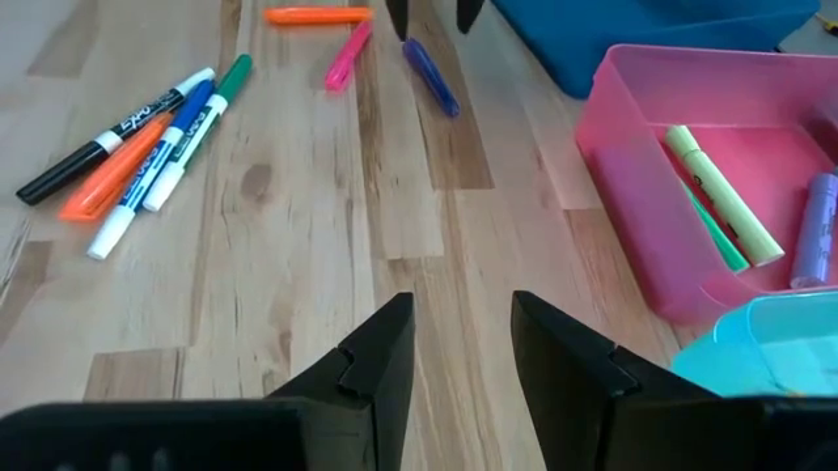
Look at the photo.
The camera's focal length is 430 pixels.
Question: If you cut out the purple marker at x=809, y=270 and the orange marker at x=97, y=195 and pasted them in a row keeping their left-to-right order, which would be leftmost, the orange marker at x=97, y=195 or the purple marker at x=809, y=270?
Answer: the orange marker

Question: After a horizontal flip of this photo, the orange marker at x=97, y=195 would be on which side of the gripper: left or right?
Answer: right

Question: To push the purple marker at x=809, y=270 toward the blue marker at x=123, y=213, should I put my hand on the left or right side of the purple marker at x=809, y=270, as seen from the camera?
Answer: right

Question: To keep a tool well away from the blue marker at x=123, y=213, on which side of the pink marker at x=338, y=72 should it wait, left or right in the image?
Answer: right

